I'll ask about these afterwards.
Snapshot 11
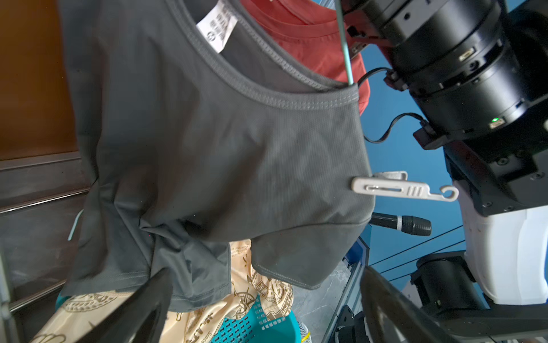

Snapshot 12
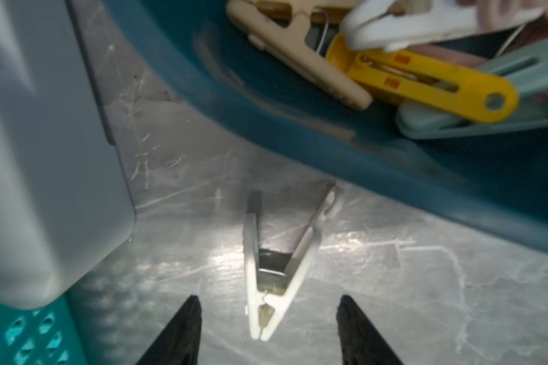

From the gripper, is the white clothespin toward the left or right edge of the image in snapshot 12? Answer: right
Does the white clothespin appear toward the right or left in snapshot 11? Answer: right
